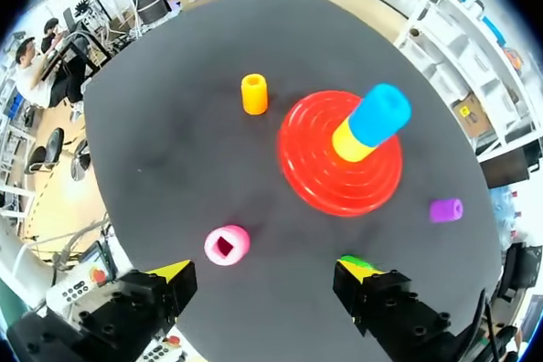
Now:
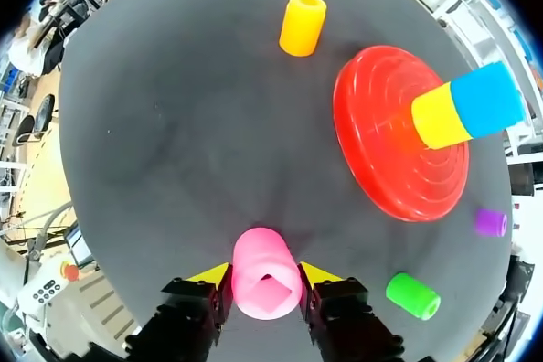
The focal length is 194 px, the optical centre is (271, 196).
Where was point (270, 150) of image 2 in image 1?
[240, 180]
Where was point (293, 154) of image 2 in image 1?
[254, 180]
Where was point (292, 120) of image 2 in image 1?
[252, 160]
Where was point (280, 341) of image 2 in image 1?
[260, 310]
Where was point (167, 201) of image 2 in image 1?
[182, 214]
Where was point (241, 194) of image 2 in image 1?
[225, 207]
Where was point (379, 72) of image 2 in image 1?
[309, 116]
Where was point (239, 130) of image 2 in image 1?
[222, 169]
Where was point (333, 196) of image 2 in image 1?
[281, 204]
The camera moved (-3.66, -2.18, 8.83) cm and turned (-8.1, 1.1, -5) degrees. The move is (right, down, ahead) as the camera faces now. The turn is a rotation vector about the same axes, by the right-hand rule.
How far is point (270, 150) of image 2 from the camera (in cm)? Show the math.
In image 1: (240, 180)
Lens distortion: small
Without the rotation = (240, 180) rotated by (8.1, -1.1, 5) degrees = (238, 149)
Shift in x = 238 - 270 = -32 px
Pixels from centre = 238 - 271 = -33 px
Depth = (focal length * move right - pixels from centre * move ahead) / shift = (194 * (-3.66) - (-33) * 8.83) / (-32) = (-710.04 - (-291.39)) / (-32) = -418.65 / (-32) = 13.1 cm
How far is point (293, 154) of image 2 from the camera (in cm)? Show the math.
In image 1: (254, 180)
Lens distortion: small
Without the rotation = (254, 180) rotated by (8.1, -1.1, 5) degrees = (253, 150)
Shift in x = 253 - 293 = -40 px
Pixels from centre = 253 - 271 = -18 px
Depth = (focal length * move right - pixels from centre * move ahead) / shift = (194 * (-3.66) - (-18) * 8.83) / (-40) = (-710.04 - (-158.94)) / (-40) = -551.1 / (-40) = 13.8 cm
